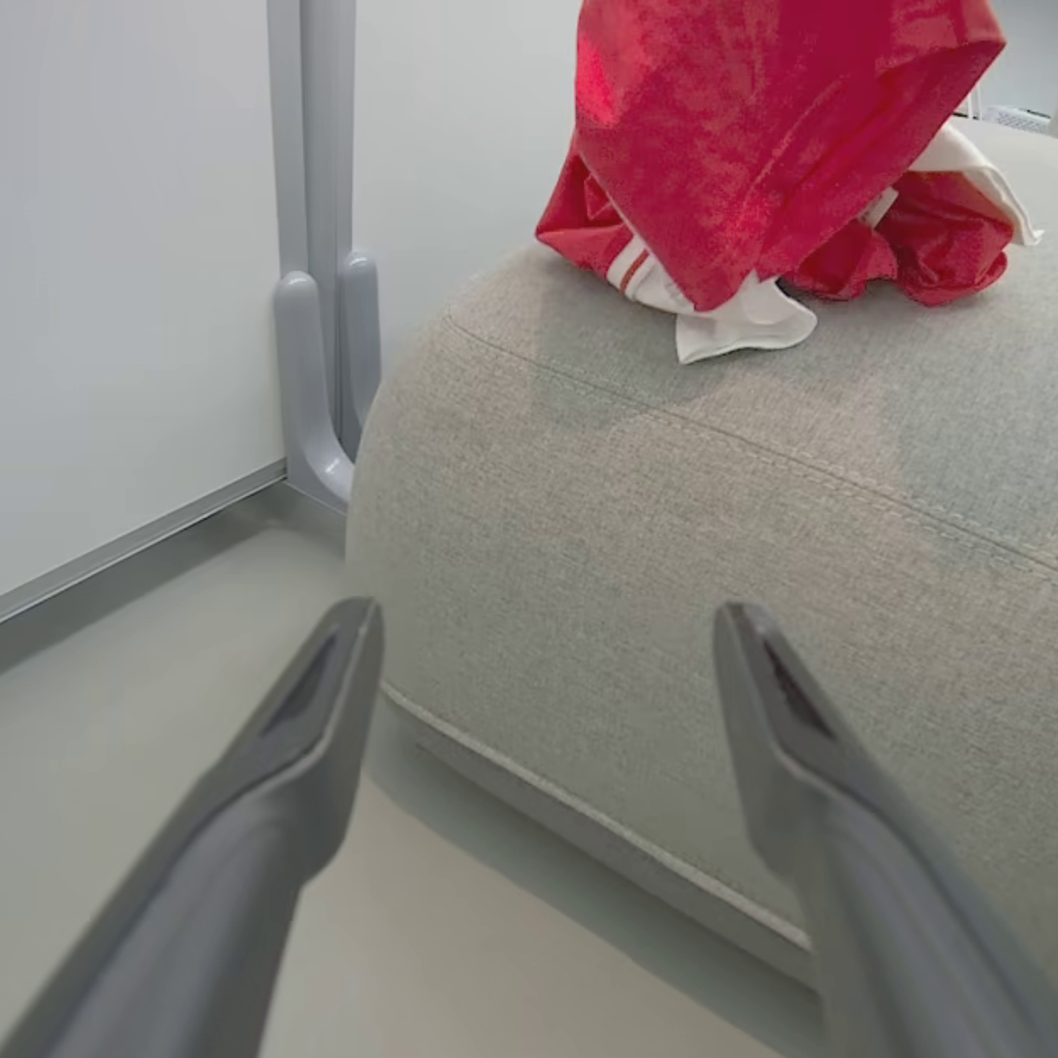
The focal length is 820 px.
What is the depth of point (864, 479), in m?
0.319
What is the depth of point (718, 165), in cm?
29.7
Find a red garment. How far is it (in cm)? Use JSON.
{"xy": [776, 117], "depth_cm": 28.6}
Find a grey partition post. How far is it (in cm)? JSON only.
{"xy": [310, 341], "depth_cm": 66.8}
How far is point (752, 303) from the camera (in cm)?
34.7
